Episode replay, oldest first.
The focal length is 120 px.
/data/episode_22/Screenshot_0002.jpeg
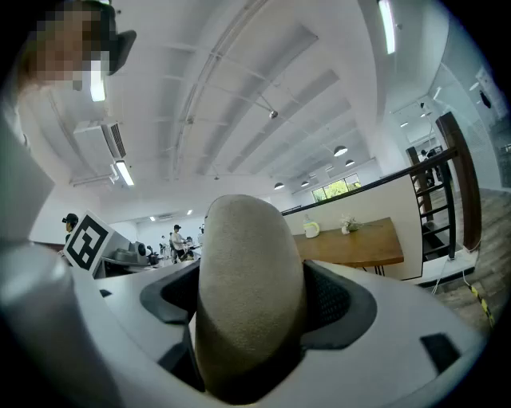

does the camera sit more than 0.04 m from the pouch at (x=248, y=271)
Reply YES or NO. YES
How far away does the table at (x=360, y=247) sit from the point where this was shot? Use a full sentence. The table at (x=360, y=247) has a depth from the camera of 0.48 m.
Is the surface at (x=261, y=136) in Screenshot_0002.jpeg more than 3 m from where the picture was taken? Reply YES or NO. YES
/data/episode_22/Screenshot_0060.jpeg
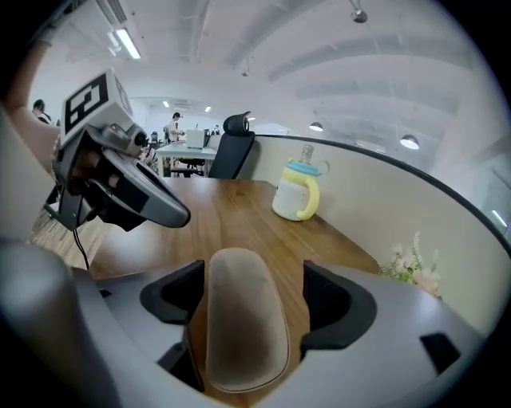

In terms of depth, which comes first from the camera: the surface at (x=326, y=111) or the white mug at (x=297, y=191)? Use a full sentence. Between the surface at (x=326, y=111) and the white mug at (x=297, y=191), the lens is nearest to the white mug at (x=297, y=191).
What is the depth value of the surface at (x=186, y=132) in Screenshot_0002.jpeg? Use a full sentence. The z-distance from the camera to the surface at (x=186, y=132) in Screenshot_0002.jpeg is 2.30 m.
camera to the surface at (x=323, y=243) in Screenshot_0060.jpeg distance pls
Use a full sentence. The range from the camera to the surface at (x=323, y=243) in Screenshot_0060.jpeg is 0.27 m.
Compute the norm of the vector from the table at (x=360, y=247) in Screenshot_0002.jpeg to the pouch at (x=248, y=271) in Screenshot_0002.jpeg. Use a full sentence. The 3D distance between the table at (x=360, y=247) in Screenshot_0002.jpeg and the pouch at (x=248, y=271) in Screenshot_0002.jpeg comes to 0.71 m.
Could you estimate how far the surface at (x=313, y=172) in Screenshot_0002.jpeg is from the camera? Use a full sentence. The surface at (x=313, y=172) in Screenshot_0002.jpeg lies at roughly 6.17 m from the camera.
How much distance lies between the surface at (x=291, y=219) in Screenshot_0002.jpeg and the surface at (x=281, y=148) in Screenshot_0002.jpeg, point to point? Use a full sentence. The real-world distance between the surface at (x=291, y=219) in Screenshot_0002.jpeg and the surface at (x=281, y=148) in Screenshot_0002.jpeg is approximately 4.03 m.
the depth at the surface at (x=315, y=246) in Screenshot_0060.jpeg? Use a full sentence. The camera depth at the surface at (x=315, y=246) in Screenshot_0060.jpeg is 0.26 m.
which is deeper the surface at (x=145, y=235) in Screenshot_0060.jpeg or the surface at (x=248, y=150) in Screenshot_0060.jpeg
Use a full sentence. When the surface at (x=145, y=235) in Screenshot_0060.jpeg and the surface at (x=248, y=150) in Screenshot_0060.jpeg are compared by camera distance, the farther is the surface at (x=248, y=150) in Screenshot_0060.jpeg.
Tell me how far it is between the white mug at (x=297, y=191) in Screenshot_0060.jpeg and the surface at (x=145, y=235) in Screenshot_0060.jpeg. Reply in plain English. Straight-line distance, the white mug at (x=297, y=191) in Screenshot_0060.jpeg to the surface at (x=145, y=235) in Screenshot_0060.jpeg: 0.36 m.
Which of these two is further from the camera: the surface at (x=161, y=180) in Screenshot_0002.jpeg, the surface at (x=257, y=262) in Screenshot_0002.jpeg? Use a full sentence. In terms of distance to the camera, between the surface at (x=161, y=180) in Screenshot_0002.jpeg and the surface at (x=257, y=262) in Screenshot_0002.jpeg the larger belongs to the surface at (x=161, y=180) in Screenshot_0002.jpeg.
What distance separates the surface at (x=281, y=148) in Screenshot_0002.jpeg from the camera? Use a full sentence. Seen from the camera, the surface at (x=281, y=148) in Screenshot_0002.jpeg lies at a depth of 4.56 m.
